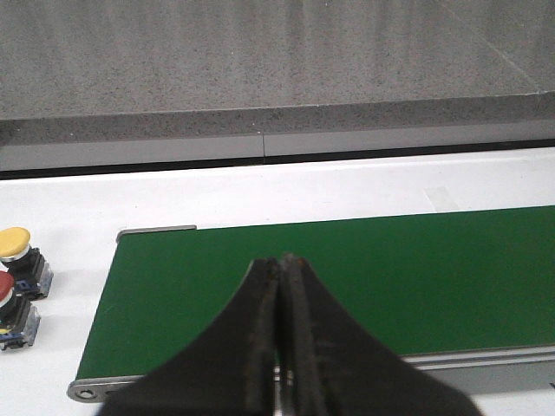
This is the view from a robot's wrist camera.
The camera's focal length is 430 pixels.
Q: lateral offset of the red button near (6, 281) from the end effector's fingertips. In inches, please. -> The lateral move that lines the hand up with the red button near (6, 281) is 9.3 inches left.
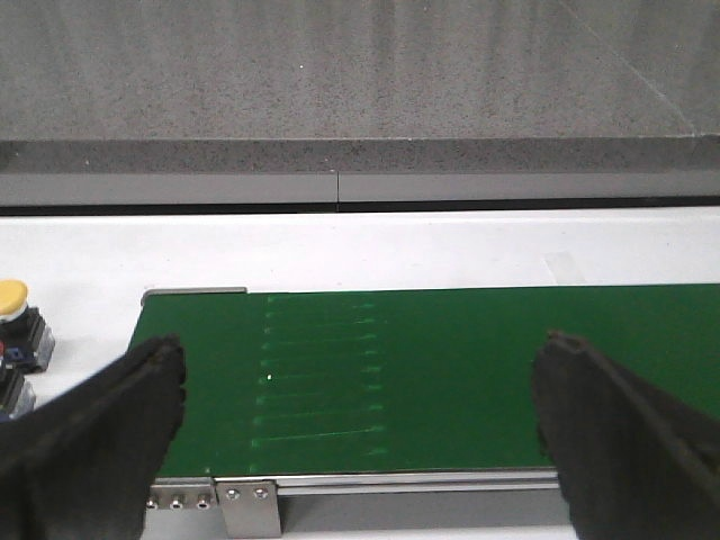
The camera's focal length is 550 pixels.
Q: lateral offset of the yellow button from the end effector's fingertips. In inches, please. -> The lateral move that lines the hand up with the yellow button is 10.0 inches left.
